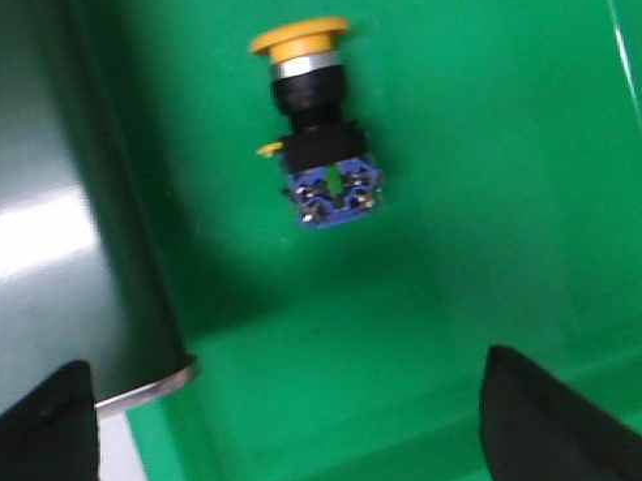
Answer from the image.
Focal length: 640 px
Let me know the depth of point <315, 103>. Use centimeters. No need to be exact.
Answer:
About 24cm
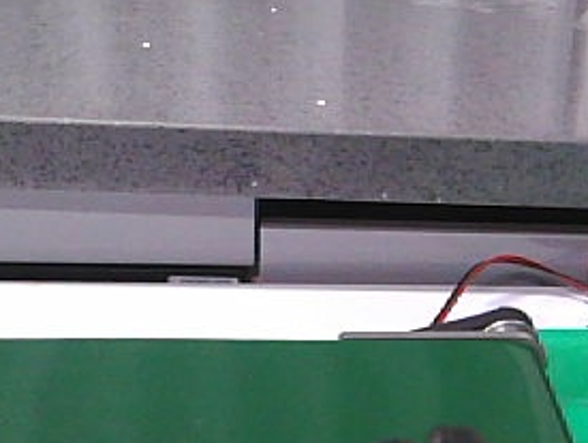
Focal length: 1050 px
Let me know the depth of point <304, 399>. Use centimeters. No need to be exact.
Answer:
About 36cm
